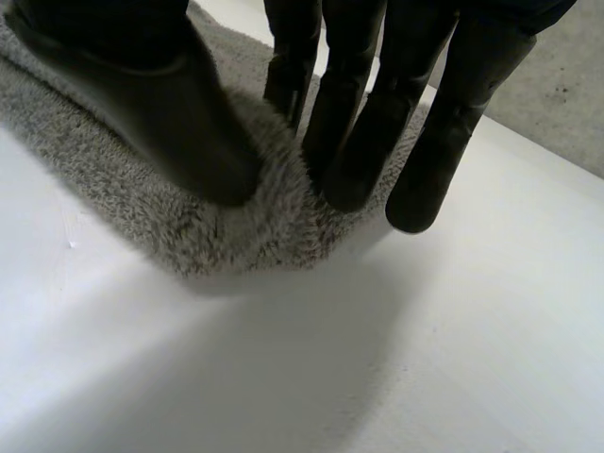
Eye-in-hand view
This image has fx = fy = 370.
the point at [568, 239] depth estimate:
10.9 inches
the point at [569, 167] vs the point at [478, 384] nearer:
the point at [478, 384]
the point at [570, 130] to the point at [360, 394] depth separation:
15.9 inches
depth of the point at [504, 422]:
5.2 inches
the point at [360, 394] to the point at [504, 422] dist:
2.2 inches
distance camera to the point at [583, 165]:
20.8 inches
